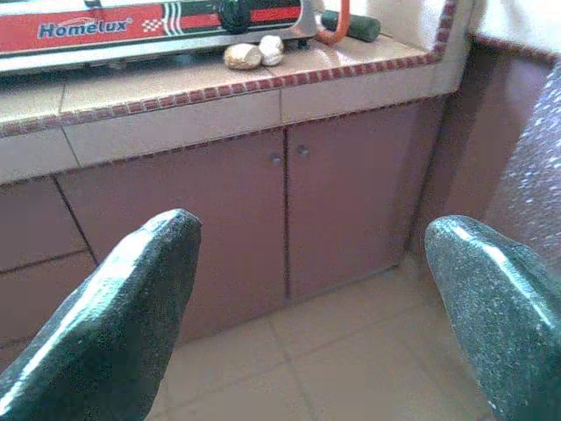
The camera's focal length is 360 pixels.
Depth estimate for the spot at 358,81, please.
Answer: 0.568 m
Depth estimate for the spot at 311,251, please.
Answer: 0.858 m
Depth estimate for the spot at 253,70, please.
Answer: 0.539 m
